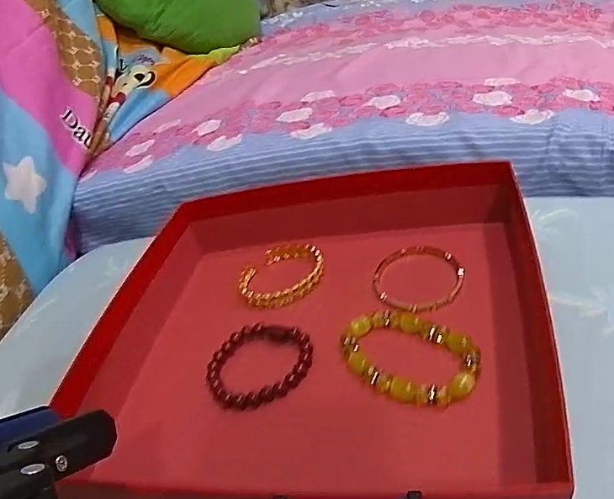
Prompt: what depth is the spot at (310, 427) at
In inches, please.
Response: 9.5 in

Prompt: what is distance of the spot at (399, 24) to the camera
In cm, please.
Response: 81.4 cm

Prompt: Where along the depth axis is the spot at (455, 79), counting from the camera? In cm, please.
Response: 53.2 cm

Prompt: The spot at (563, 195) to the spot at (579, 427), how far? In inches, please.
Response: 9.4 in

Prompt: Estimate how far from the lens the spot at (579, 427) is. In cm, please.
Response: 20.0 cm

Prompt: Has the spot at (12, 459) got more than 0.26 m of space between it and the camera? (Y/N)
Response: N

